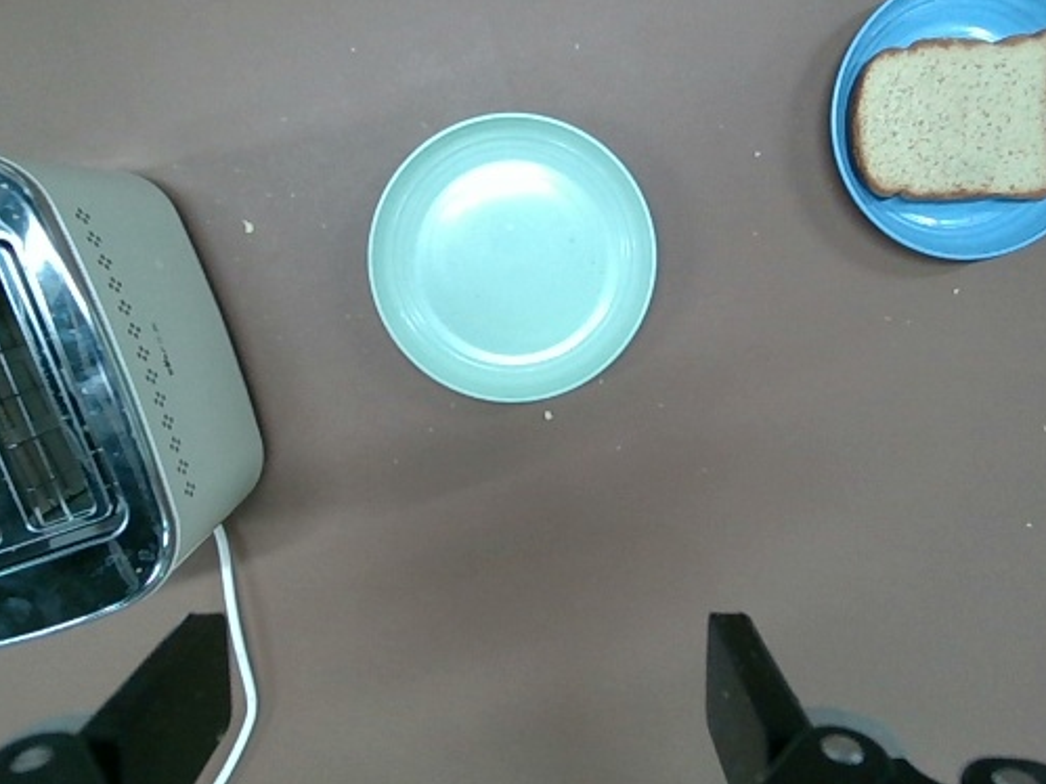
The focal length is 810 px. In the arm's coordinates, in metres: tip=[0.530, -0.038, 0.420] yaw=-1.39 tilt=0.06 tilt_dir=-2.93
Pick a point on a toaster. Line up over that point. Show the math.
Toaster: at (47, 281)
Where the gripper would land: (507, 324)
Error right in the image ~ -0.224 m
Error up in the image ~ 0.051 m
Image right, in the arm's axes = (cos(yaw), sin(yaw)) = (cos(-1.39), sin(-1.39)) = (0.180, -0.984)
Image up, in the arm's axes = (-sin(yaw), cos(yaw)) = (0.984, 0.180)
Move = error right * image right + error up * image up = -0.224 * (0.180, -0.984) + 0.051 * (0.984, 0.180) = (0.010, 0.230) m
Target = tip + move = (0.530, -0.038) + (0.010, 0.230) = (0.540, 0.192) m
Distance to move = sqrt(0.010**2 + 0.230**2) = 0.230 m
Already lined up (within 0.02 m)? 0.230 >= 0.02, so no
